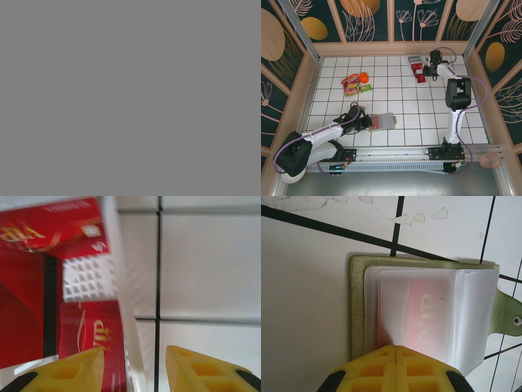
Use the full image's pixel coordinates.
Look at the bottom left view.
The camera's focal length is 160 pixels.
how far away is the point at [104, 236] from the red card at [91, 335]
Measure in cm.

The distance is about 8.3 cm.

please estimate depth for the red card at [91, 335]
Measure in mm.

141 mm or so.

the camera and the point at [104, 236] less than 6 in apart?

Yep

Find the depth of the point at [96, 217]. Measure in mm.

Estimated at 108 mm.

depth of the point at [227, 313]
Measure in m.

0.141 m or so.

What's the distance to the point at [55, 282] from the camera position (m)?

It's 0.146 m away.

